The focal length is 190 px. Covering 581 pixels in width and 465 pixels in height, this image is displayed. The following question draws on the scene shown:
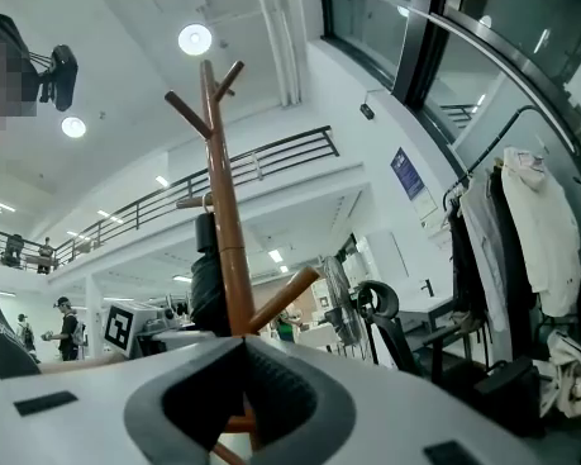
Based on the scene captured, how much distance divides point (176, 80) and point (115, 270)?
4098 mm

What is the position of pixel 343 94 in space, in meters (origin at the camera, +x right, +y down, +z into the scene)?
(0.749, -1.757, 2.227)

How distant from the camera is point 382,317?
62.6 cm

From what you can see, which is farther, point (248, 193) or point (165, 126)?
point (165, 126)

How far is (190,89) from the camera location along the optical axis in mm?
3175

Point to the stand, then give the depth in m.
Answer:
[223, 228], 0.210 m

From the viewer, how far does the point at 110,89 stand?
2263 mm

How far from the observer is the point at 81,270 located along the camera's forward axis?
2449 millimetres

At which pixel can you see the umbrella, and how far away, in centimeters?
(209,271), 21.6 centimeters

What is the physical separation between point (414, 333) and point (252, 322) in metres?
2.29

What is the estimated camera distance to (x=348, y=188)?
8.512 ft

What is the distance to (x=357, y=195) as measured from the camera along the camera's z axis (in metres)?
3.03

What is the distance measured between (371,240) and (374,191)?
64.2 centimetres

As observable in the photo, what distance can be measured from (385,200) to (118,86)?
5125mm

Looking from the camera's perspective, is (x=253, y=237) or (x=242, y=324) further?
(x=253, y=237)

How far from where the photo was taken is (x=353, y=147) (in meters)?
2.63

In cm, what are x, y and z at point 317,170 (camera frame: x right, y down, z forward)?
(37.7, -84.2, 261.0)

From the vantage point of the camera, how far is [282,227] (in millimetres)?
3770

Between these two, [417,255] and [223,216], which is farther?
[417,255]
